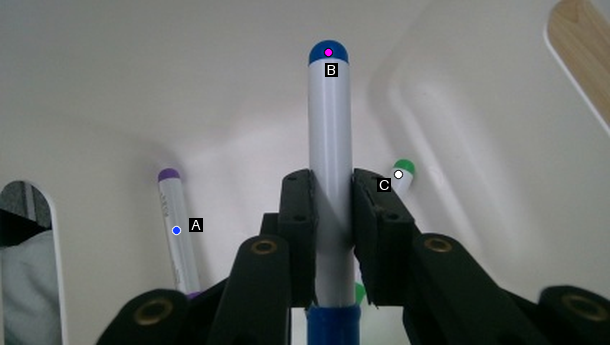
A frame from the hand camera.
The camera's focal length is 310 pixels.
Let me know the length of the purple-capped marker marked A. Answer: ~8.6 cm
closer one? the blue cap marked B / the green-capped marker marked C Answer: The blue cap
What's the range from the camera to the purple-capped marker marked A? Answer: ~20.9 cm
